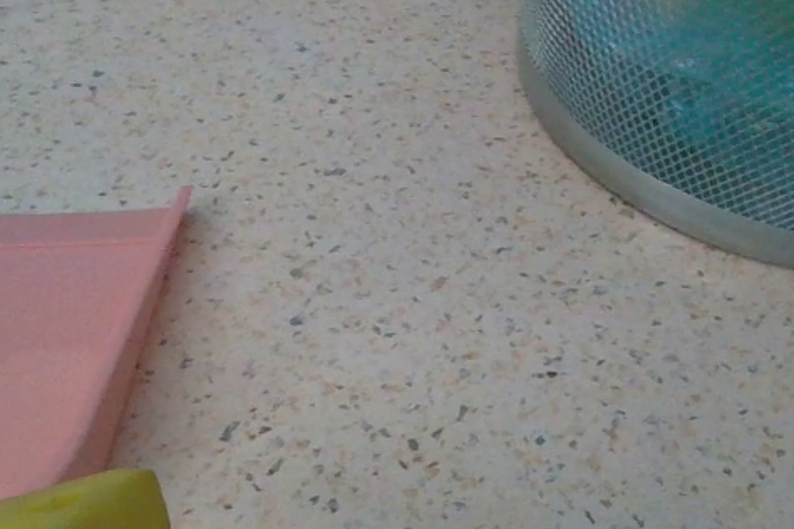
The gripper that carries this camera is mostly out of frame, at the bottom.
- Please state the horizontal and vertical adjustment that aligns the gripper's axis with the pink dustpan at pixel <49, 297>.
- In the gripper's frame, pointing the fingers straight at the pink dustpan at pixel <49, 297> calls for a shift of 127 mm left and 21 mm down.
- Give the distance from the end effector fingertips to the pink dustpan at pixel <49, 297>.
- The fingertips are 161 mm from the pink dustpan at pixel <49, 297>.
